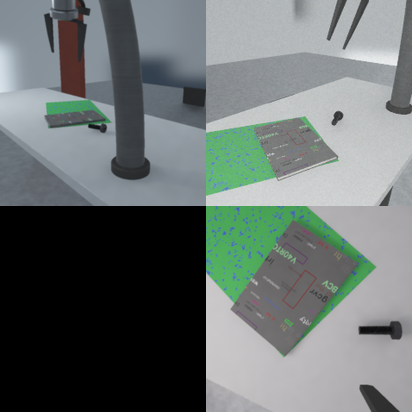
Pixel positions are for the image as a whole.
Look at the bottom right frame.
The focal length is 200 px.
fingertip plane to the book at (292, 286) (centimetres) ... 25.9
the bolt at (390, 330) L-R distance from jaws (centimetres; count right as positive) ... +17.6
left or right from the gripper to the book at (292, 286) ... right
Camera frame vertical offset sign from the gripper axis for the book at (292, 286) ... up
